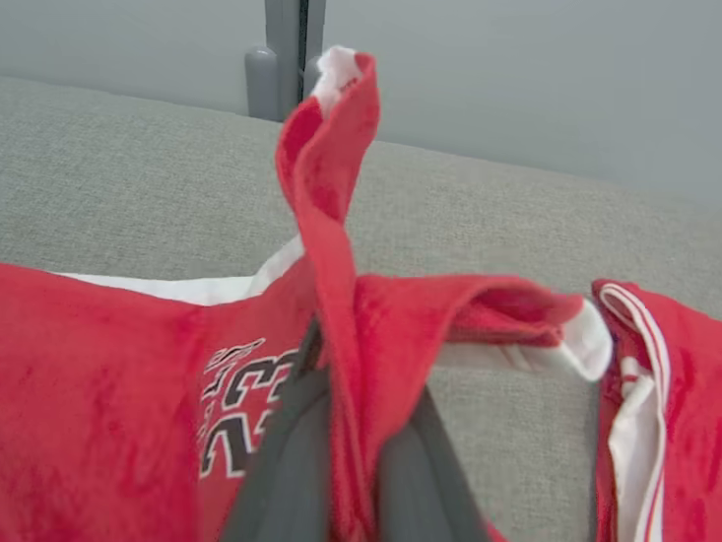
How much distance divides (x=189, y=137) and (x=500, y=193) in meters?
0.200

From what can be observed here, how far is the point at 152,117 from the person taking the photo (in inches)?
12.51

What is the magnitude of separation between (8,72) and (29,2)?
12.3 centimetres

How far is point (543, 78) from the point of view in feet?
1.736

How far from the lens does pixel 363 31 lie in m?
0.517

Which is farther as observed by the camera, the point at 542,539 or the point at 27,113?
the point at 27,113

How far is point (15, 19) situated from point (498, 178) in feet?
1.962

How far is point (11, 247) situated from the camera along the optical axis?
229 millimetres

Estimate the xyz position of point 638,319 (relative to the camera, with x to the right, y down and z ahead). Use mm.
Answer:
(121, 21, 210)

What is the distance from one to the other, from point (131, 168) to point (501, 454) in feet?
0.805

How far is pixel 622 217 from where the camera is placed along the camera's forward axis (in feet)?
1.036

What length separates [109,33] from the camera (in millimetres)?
555

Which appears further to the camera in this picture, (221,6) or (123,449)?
(221,6)

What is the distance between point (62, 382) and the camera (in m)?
0.178

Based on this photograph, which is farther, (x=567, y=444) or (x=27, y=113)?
(x=27, y=113)

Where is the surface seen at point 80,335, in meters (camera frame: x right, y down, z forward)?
(-0.111, 0.025, 0.190)

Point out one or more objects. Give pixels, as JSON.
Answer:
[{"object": "red cloth", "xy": [332, 196]}]

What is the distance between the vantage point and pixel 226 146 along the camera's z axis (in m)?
0.303
